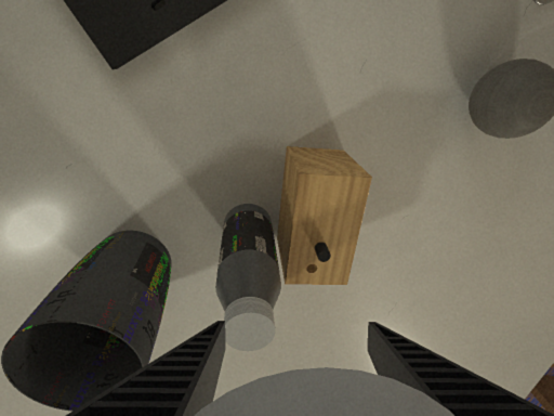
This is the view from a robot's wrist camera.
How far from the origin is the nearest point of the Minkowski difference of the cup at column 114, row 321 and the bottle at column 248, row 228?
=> 2.0 inches
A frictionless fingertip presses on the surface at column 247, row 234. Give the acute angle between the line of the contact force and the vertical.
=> 90°
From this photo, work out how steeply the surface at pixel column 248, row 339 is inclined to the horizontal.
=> 0°
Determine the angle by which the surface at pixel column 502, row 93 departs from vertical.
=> 34°
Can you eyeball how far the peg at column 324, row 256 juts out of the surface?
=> 0.5 inches
